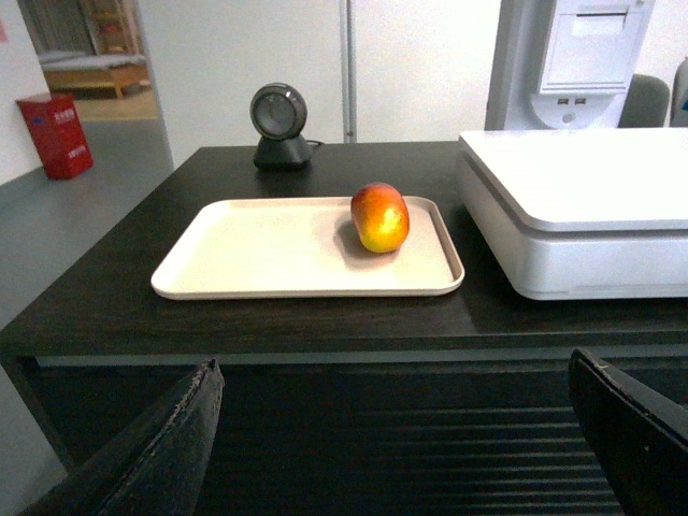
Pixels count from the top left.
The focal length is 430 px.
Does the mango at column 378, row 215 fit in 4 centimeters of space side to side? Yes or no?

no

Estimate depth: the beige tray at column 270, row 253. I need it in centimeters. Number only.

47.4

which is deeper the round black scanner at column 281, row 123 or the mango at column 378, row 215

round black scanner

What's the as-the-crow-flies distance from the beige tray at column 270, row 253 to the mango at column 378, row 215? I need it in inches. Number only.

5.0

